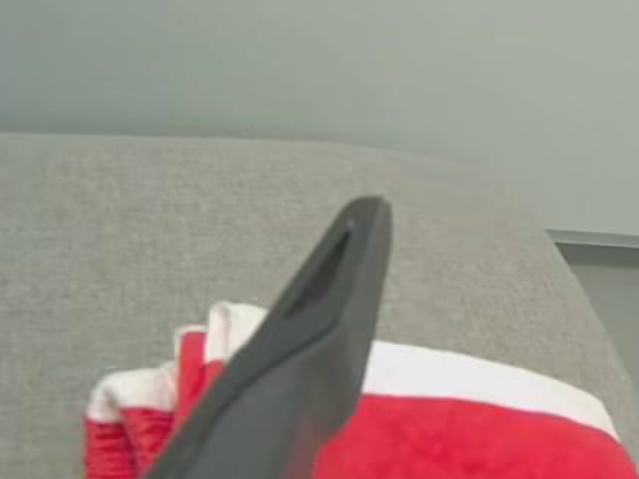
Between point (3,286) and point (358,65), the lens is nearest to point (3,286).
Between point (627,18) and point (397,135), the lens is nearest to point (627,18).
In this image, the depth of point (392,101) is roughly fifty-nine centimetres.
